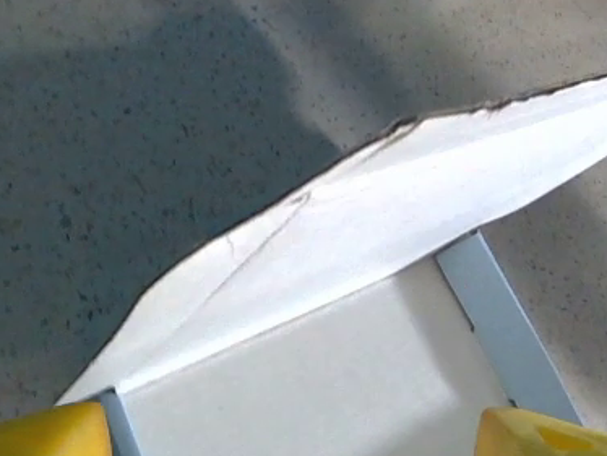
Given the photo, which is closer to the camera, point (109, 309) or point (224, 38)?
point (109, 309)

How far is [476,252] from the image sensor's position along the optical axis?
12.97 inches

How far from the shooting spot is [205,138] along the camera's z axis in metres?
0.300

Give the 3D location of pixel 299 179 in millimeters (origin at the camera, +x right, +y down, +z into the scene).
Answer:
(-2, -25, 321)

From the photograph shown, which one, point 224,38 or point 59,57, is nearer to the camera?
point 59,57

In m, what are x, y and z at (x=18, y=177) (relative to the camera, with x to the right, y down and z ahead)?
(-0.114, -0.020, 0.247)

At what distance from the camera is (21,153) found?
25.2 centimetres

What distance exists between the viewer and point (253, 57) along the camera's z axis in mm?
336

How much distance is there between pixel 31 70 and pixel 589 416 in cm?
34.0

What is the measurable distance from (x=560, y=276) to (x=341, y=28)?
203 millimetres

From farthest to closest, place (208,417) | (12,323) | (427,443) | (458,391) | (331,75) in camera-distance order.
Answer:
(331,75)
(458,391)
(427,443)
(208,417)
(12,323)

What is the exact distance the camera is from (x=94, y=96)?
0.278m

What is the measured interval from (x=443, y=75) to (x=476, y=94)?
28 mm

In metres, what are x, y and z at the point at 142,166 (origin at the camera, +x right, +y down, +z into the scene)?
(-0.072, -0.027, 0.277)

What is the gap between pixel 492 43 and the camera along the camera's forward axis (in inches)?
18.18

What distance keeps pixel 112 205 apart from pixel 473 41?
11.86 inches

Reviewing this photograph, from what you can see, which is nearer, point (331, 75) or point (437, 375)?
point (437, 375)

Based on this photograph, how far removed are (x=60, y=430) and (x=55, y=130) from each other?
0.209m

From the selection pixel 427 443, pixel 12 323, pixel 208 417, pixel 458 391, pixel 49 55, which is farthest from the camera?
pixel 458 391

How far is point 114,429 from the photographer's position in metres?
0.219

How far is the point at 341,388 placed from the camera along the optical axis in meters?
0.284

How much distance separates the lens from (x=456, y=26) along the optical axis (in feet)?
1.467

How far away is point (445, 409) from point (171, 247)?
6.04 inches
